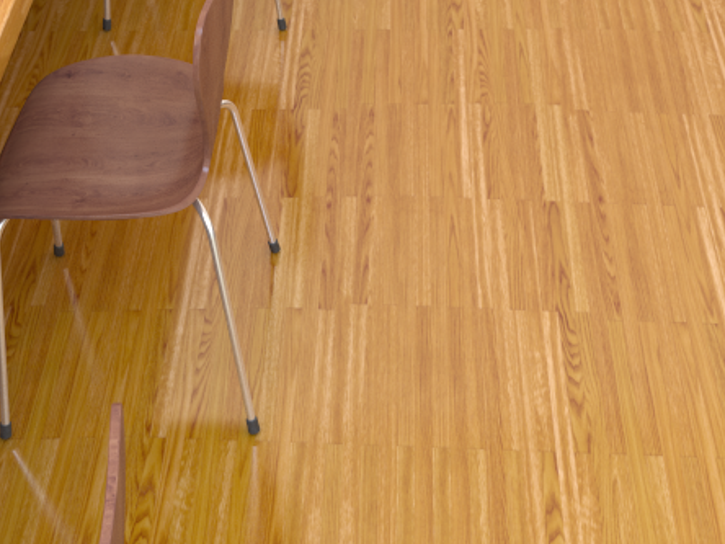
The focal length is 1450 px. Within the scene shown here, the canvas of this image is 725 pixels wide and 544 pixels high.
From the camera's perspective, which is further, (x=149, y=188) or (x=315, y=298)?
(x=315, y=298)

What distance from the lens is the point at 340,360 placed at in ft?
7.54

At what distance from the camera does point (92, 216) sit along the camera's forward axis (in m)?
1.94

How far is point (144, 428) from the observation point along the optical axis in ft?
7.25

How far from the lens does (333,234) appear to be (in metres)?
2.53

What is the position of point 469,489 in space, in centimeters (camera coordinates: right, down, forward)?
(15, 31, 209)

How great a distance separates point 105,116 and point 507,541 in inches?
33.3

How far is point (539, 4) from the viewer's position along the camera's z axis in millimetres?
3081

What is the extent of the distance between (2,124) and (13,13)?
2.83 ft

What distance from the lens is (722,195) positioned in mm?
2567

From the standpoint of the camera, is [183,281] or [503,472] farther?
[183,281]

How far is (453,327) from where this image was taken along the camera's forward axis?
92.2 inches

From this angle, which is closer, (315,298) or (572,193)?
(315,298)

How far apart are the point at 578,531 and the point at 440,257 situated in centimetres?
62

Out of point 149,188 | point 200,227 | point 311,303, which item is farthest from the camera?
point 200,227

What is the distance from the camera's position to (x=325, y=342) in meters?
2.33

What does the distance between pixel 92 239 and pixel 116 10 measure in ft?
2.47

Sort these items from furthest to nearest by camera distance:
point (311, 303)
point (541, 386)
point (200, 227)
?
point (200, 227) > point (311, 303) > point (541, 386)

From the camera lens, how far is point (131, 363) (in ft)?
7.59

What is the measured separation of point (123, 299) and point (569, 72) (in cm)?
102

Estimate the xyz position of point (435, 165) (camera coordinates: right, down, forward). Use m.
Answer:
(0.13, -0.20, 2.66)

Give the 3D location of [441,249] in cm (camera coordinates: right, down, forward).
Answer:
(14, -4, 249)

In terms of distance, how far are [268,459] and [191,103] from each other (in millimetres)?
536
